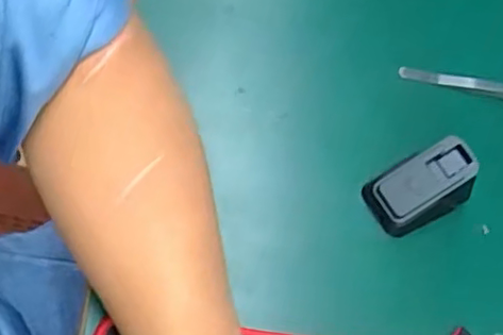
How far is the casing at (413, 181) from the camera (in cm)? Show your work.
Edges: (373, 218), (476, 158)
Real size ≈ 7.6 cm
Size in the image = √((476 − 373)² + (218 − 158)²) = 119 px
Focal length ≈ 670 px
Distance = focal length × real size / size in the image = 670 × 7.6 / 119 = 42.8 cm
